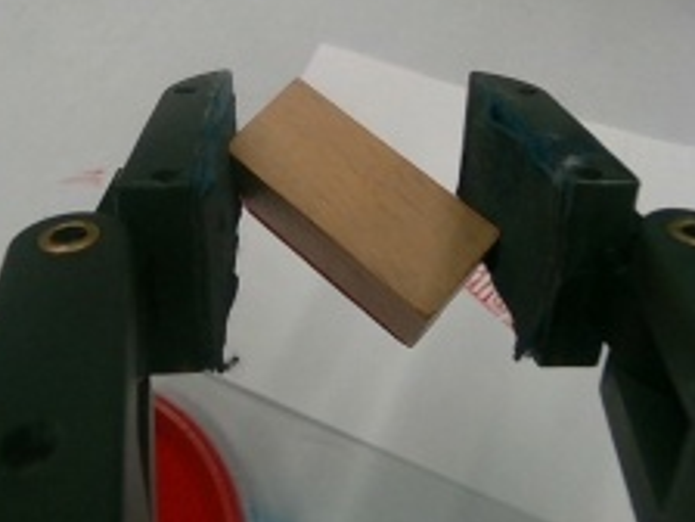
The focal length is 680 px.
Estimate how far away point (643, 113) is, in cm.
19.1
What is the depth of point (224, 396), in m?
0.155
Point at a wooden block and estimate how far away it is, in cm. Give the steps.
Location: (376, 228)
Edges: (246, 128), (455, 289)
Apparent size = √((455 - 246)² + (289 - 128)²) = 264 px
True size ≈ 3.5 cm
Depth = focal length × true size / apparent size = 680 × 3.5 / 264 = 9.0 cm
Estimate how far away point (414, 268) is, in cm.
8.4
